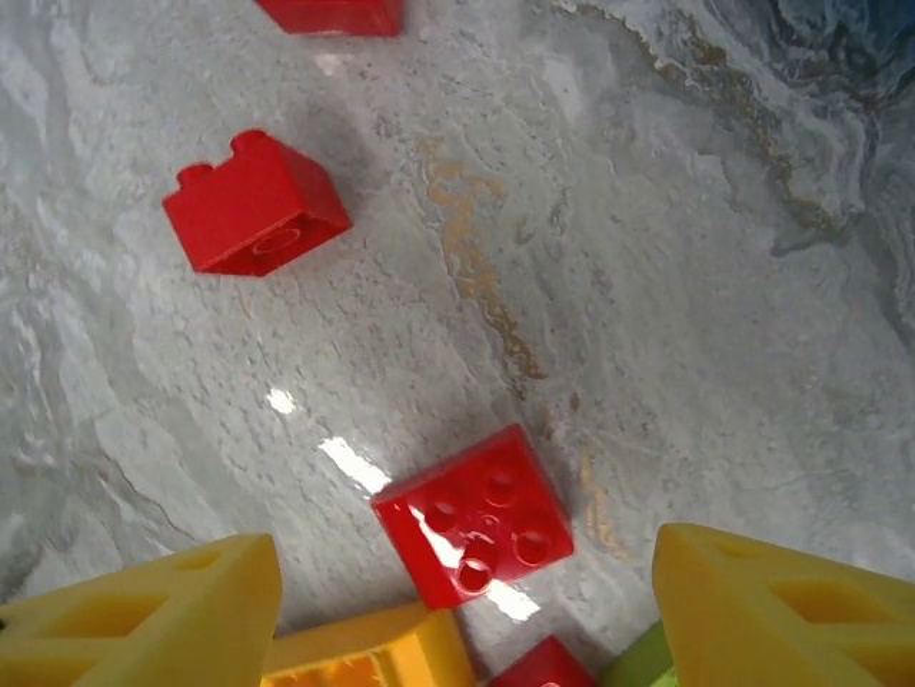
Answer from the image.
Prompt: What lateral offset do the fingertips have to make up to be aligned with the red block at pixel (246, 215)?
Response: 4.9 centimeters to the left

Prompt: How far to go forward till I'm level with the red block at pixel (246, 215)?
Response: 5.7 centimeters

